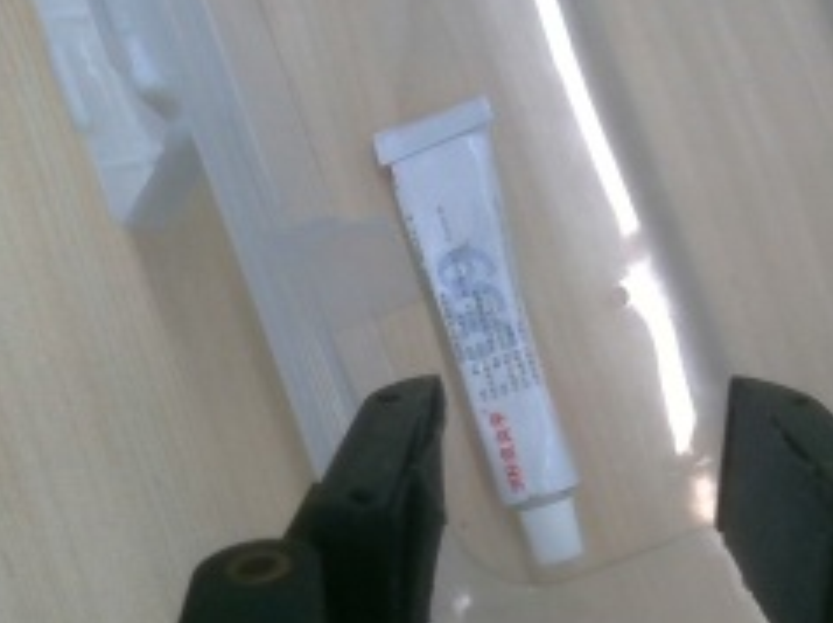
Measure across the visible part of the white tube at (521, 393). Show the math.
True size ≈ 12.8 cm
Opposite edges: (430, 119), (575, 554)
Size in pixels = sqrt((575 - 430)^2 + (554 - 119)^2) = 459 px
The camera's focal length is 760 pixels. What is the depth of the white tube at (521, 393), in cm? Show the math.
Depth = focal length * true size / size in pixels = 760 * 12.8 / 459 = 21.2 cm
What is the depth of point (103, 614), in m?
0.22
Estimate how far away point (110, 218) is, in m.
0.22
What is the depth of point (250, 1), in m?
0.22
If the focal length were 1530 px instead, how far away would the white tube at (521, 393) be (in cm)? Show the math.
Depth = focal length * true size / size in pixels = 1530 * 12.8 / 459 = 42.7 cm
